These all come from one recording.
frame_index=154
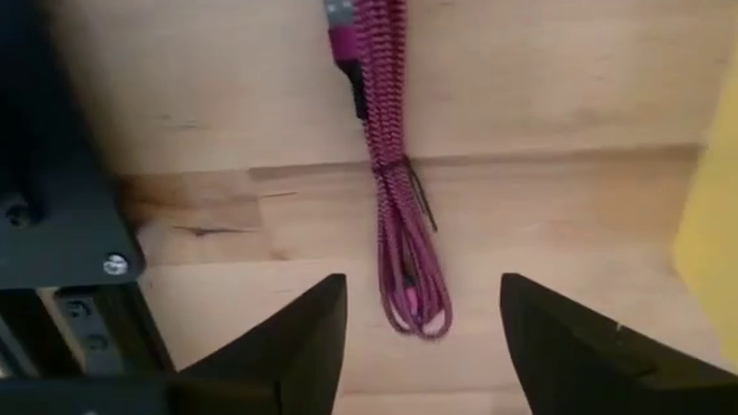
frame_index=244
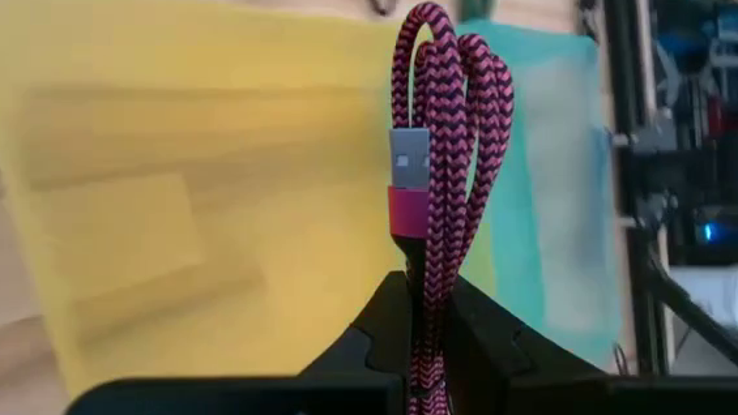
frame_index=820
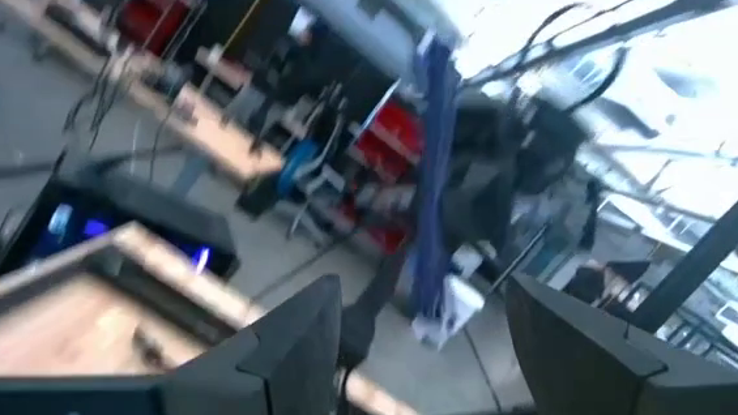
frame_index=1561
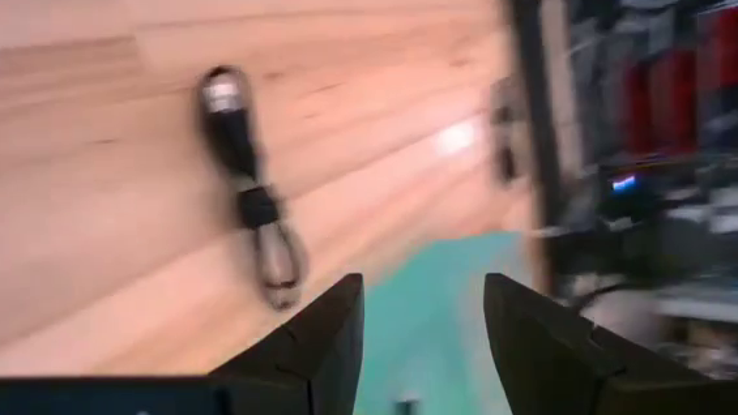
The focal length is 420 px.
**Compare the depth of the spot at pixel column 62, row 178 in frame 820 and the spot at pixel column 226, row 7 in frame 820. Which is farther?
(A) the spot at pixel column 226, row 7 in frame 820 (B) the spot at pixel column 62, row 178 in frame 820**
(A) the spot at pixel column 226, row 7 in frame 820

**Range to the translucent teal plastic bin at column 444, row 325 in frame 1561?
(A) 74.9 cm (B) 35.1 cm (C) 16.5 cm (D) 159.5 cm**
(B) 35.1 cm

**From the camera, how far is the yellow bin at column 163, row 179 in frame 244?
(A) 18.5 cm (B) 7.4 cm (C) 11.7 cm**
(A) 18.5 cm

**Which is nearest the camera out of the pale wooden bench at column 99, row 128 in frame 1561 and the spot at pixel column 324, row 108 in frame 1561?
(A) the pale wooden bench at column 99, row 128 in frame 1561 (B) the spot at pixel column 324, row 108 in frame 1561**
(A) the pale wooden bench at column 99, row 128 in frame 1561

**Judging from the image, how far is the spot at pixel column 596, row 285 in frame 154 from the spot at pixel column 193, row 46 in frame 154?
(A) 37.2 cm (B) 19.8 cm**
(B) 19.8 cm

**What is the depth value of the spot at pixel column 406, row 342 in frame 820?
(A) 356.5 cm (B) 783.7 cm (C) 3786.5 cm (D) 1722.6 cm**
(A) 356.5 cm

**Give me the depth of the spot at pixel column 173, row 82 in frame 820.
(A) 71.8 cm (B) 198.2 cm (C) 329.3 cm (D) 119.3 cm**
(B) 198.2 cm

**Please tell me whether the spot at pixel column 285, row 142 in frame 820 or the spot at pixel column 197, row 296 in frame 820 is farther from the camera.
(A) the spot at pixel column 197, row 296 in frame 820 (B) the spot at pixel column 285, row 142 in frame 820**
(B) the spot at pixel column 285, row 142 in frame 820

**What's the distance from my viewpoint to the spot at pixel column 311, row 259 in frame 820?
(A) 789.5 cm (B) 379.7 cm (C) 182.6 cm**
(B) 379.7 cm

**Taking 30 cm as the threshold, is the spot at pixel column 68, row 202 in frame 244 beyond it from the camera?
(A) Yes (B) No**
(B) No

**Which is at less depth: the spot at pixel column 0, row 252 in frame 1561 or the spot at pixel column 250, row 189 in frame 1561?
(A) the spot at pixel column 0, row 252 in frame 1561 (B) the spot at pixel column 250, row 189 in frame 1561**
(A) the spot at pixel column 0, row 252 in frame 1561

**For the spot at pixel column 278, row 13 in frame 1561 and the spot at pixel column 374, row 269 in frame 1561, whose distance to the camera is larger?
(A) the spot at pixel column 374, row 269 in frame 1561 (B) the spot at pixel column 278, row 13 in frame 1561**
(A) the spot at pixel column 374, row 269 in frame 1561

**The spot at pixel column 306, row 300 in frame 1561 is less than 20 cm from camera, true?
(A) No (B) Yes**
(A) No

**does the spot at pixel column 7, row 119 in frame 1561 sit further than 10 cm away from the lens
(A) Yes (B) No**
(A) Yes

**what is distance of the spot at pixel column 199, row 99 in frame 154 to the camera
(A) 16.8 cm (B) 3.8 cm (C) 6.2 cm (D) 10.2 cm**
(A) 16.8 cm

